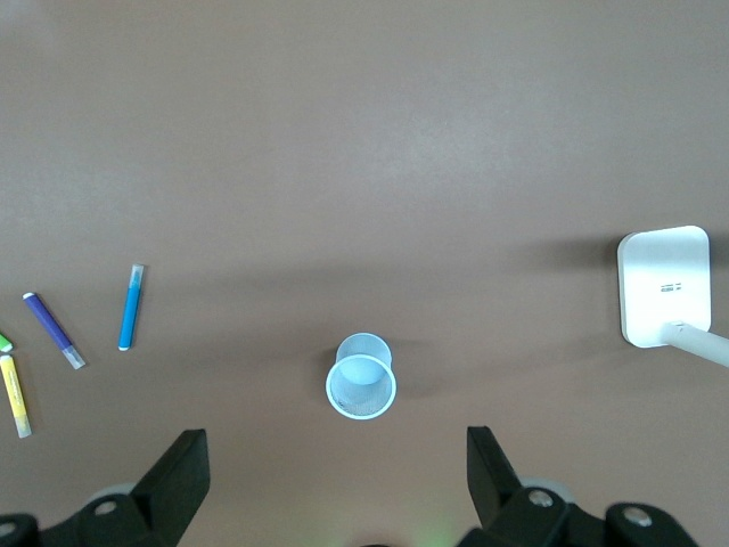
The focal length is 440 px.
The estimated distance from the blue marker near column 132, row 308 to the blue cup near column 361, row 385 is 14.0 in.
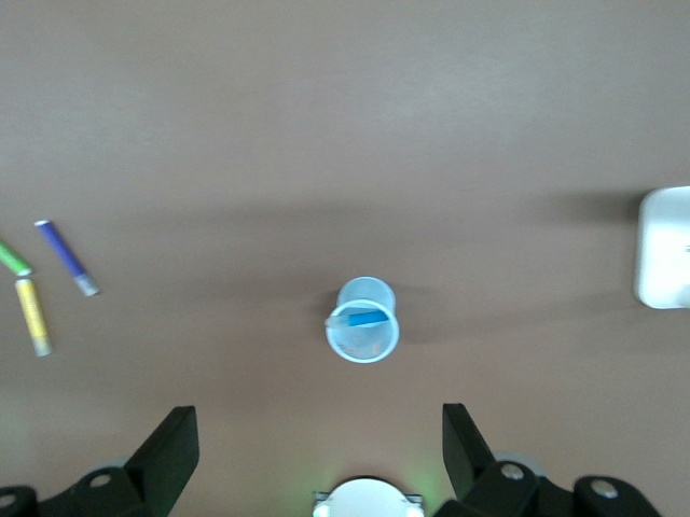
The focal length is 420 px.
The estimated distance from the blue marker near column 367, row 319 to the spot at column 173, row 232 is 12.5 in.
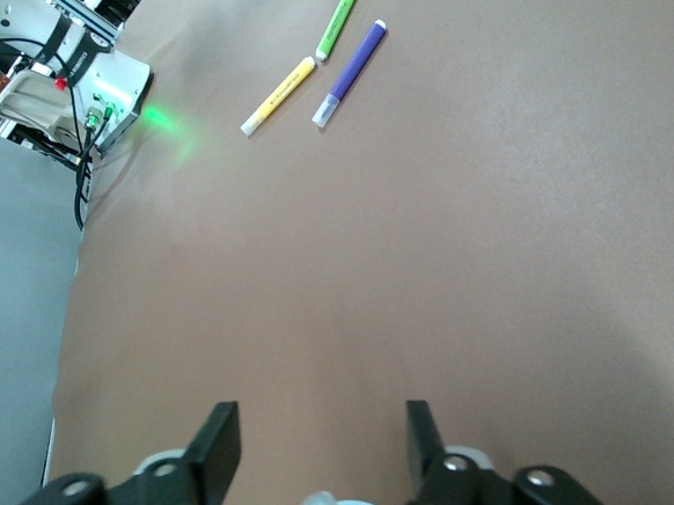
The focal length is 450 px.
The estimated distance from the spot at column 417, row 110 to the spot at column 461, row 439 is 11.2 in.
